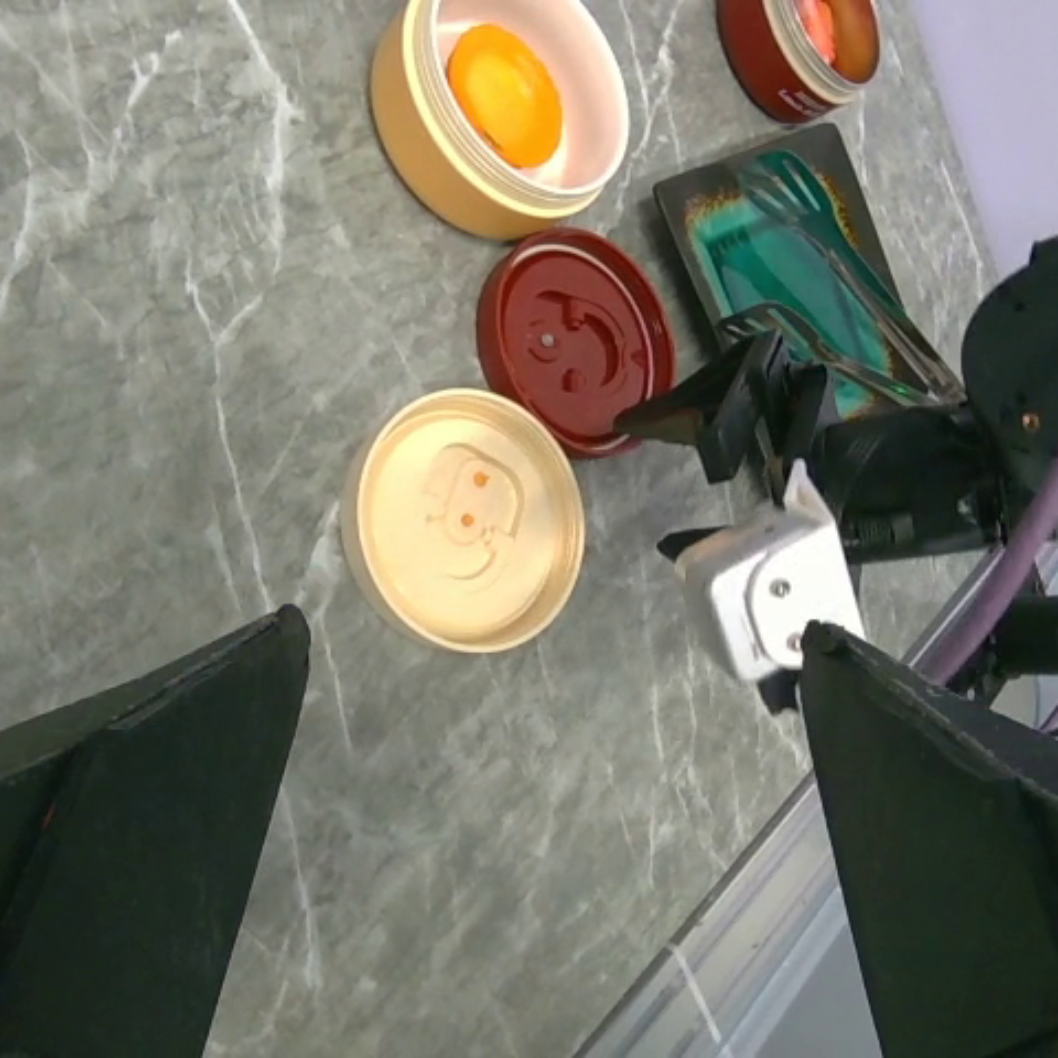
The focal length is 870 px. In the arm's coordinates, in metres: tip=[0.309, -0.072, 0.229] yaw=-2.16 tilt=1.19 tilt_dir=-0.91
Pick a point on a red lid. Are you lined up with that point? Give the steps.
Red lid: at (571, 320)
Going straight down, the gripper lands at: (200, 668)
Error right in the picture: about 0.162 m
Error up in the picture: about 0.184 m
Picture right, in the arm's axes = (cos(yaw), sin(yaw)) = (cos(-2.16), sin(-2.16)) = (-0.556, -0.831)
Picture up, in the arm's axes = (-sin(yaw), cos(yaw)) = (0.831, -0.556)
Move = error right * picture right + error up * picture up = 0.162 * (-0.556, -0.831) + 0.184 * (0.831, -0.556) = (0.063, -0.237) m
Target = tip + move = (0.309, -0.072) + (0.063, -0.237) = (0.372, -0.309) m
Length of the move = sqrt(0.063^2 + (-0.237)^2) = 0.245 m
Lined up (within 0.02 m)? 0.245 >= 0.02, so no
